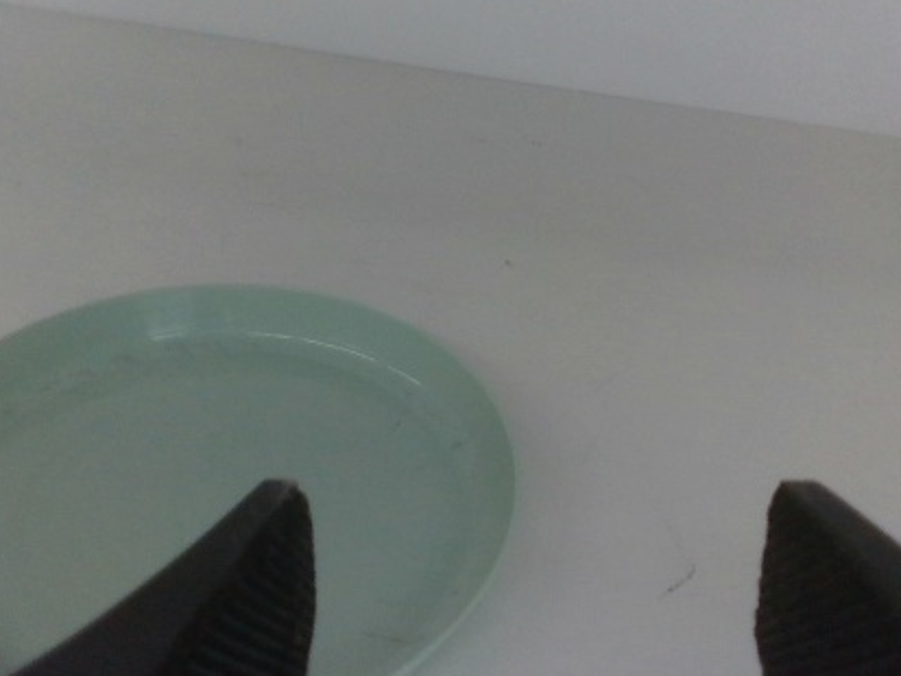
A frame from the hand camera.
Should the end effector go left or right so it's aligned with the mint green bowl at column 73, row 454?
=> Left
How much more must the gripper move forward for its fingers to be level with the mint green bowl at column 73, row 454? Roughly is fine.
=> 0.18 m
